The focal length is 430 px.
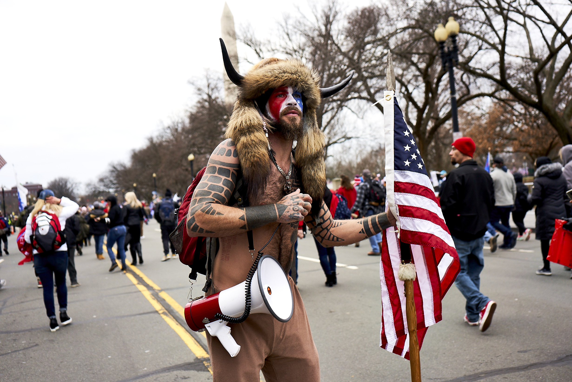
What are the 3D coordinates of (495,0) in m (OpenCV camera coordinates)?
(7.55, -6.86, 15.47)

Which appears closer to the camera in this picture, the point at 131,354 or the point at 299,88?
the point at 299,88

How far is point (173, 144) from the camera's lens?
50094 mm

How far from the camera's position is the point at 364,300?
6.09 metres

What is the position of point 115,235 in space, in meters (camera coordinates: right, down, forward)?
(-4.17, 1.09, 10.49)

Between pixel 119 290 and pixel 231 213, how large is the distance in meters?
6.98

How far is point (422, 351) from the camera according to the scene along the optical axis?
4.20m

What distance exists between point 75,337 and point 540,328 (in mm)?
5356

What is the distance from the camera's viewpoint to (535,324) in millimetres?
4730

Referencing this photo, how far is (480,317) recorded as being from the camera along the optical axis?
4723 mm

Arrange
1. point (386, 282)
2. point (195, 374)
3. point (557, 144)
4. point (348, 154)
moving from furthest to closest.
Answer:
1. point (348, 154)
2. point (557, 144)
3. point (195, 374)
4. point (386, 282)

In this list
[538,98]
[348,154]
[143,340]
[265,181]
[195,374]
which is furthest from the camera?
[348,154]

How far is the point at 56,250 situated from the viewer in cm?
562

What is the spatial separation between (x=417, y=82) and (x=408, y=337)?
77.5 ft

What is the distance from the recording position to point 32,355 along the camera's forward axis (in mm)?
4695

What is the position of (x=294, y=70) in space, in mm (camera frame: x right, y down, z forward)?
(44, -612, 2188)

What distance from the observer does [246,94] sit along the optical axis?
7.09 feet

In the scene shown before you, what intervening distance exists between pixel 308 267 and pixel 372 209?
2.09m

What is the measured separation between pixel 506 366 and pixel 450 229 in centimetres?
156

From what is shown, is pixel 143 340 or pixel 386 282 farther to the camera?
pixel 143 340

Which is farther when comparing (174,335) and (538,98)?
(538,98)

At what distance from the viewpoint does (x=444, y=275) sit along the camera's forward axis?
8.99 ft

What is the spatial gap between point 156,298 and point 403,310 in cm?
543
